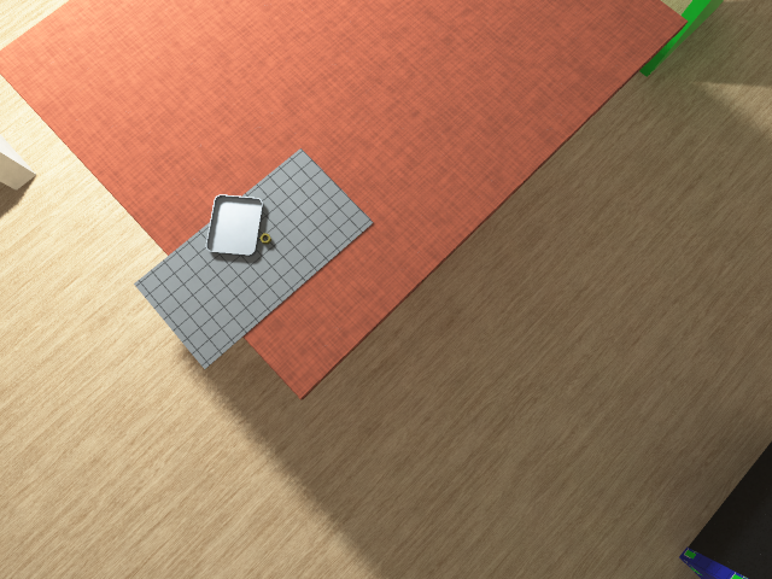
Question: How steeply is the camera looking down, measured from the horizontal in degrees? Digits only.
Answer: 77

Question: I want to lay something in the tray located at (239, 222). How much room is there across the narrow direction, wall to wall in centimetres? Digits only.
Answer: 9.7

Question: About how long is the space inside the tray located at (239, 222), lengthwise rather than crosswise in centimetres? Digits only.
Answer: 12.1

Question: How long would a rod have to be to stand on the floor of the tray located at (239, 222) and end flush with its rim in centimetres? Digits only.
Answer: 1.0

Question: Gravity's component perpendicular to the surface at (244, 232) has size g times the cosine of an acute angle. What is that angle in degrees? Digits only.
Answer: 0

